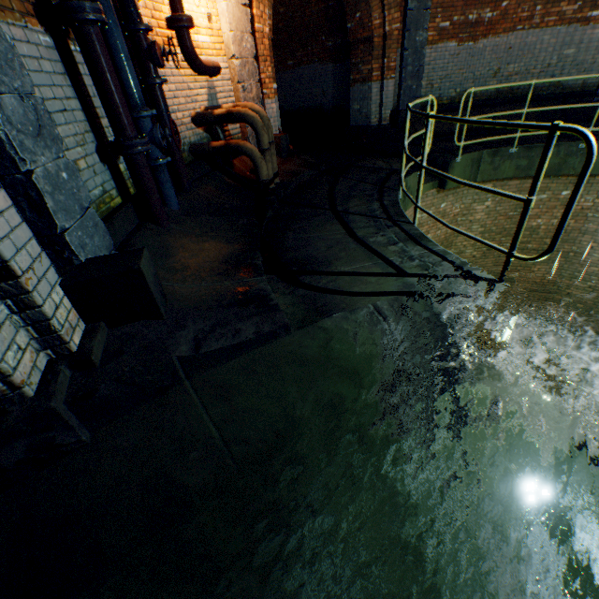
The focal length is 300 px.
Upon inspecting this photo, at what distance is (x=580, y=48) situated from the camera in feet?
26.7

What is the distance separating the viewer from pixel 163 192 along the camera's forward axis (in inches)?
152

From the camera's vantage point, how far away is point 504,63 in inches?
341

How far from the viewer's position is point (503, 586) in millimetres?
1272

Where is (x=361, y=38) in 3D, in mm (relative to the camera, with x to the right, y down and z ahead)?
(1703, -7132, 8195)

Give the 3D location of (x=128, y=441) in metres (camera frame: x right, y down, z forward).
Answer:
(-1.02, 0.85, 1.79)

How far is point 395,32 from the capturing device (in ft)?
26.0

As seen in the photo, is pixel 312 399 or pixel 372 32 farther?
pixel 372 32

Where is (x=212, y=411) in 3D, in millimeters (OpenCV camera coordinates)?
(-558, 721, 1932)

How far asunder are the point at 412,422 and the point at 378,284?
51.4 inches

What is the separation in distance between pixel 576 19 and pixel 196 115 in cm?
1037

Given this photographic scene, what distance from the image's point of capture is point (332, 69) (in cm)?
1012

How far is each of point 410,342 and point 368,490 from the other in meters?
1.09

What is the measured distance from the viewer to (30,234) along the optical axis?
1.74 meters

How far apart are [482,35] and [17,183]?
38.0 feet

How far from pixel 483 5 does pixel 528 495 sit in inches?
457

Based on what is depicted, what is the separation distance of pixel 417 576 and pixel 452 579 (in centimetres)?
14

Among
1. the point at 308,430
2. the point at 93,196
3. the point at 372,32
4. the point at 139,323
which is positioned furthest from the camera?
the point at 372,32

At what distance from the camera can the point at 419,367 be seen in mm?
2326

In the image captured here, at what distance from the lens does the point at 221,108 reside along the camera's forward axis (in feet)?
17.0

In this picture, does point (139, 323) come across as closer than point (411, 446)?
No

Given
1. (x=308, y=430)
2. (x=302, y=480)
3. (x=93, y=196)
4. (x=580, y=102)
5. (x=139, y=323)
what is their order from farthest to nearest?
(x=580, y=102) → (x=93, y=196) → (x=139, y=323) → (x=308, y=430) → (x=302, y=480)
